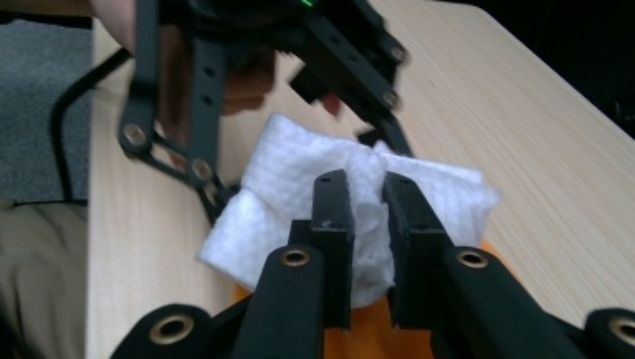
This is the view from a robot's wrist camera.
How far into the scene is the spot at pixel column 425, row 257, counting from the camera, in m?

0.070 metres

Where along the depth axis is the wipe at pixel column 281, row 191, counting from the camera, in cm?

8.3 centimetres

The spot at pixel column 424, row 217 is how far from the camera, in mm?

74 millimetres

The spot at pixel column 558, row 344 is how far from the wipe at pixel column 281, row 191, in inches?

2.3 inches

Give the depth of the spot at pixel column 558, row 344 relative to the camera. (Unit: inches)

1.8 inches

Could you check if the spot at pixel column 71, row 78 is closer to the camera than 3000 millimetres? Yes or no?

yes

